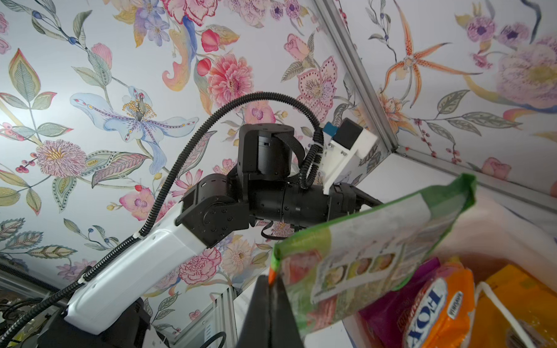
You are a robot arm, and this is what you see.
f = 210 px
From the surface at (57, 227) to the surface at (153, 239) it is 51cm.
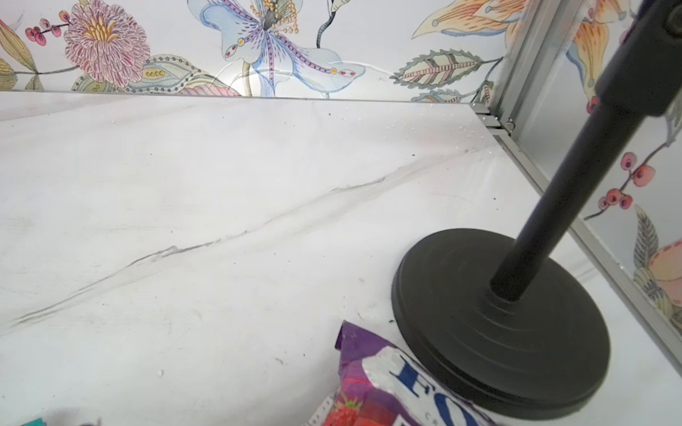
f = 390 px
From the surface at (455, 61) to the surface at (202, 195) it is 35cm.
